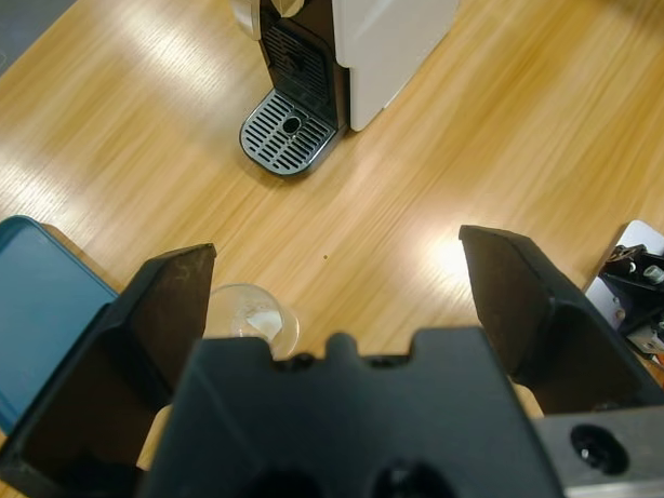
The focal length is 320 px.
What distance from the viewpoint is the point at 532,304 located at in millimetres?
79

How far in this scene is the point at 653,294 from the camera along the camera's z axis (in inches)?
10.36

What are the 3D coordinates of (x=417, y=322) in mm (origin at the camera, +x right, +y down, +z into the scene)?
(84, 72, 307)

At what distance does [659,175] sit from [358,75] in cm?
33.3

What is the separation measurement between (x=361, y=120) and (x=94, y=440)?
1.077ft

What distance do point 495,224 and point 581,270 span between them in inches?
3.64

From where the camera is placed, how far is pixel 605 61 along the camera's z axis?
361mm

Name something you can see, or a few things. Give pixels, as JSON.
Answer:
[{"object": "clear cup", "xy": [248, 315]}]

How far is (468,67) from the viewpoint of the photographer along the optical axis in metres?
0.368

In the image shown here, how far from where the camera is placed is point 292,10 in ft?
0.678

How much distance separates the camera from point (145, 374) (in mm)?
81

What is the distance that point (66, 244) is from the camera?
13.64 inches

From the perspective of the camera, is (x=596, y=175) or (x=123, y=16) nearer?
(x=596, y=175)

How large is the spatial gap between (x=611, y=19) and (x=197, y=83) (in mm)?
492

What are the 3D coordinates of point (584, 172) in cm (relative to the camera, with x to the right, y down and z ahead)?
(26.3, -8.0, 33.2)

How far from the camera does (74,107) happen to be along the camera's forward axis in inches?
15.13

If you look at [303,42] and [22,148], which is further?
[22,148]

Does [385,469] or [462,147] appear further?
[462,147]
